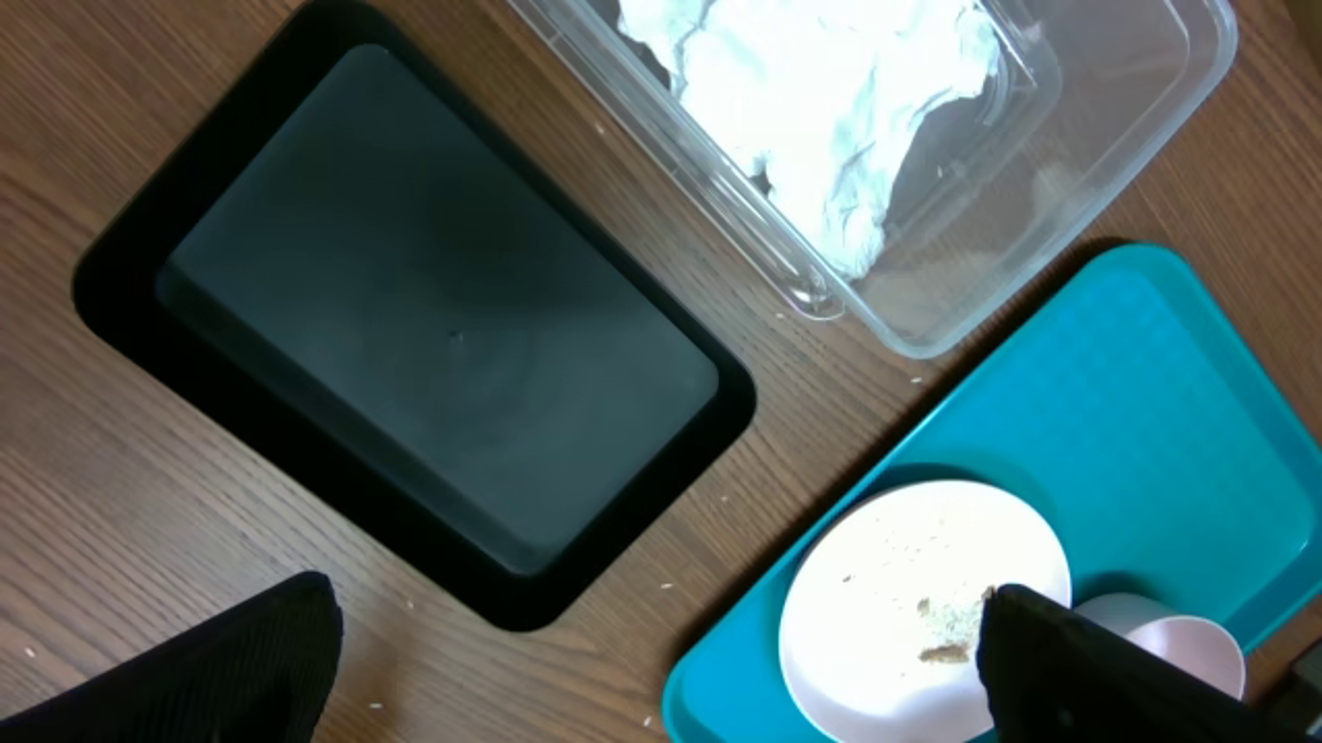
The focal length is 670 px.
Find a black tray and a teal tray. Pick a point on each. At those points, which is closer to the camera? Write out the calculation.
Black tray: at (352, 275), depth ≈ 33.3 cm
Teal tray: at (1122, 420), depth ≈ 41.5 cm
Depths: 33.3 < 41.5
Closer: black tray
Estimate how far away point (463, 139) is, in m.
0.325
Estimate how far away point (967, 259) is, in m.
0.379
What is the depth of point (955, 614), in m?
0.422
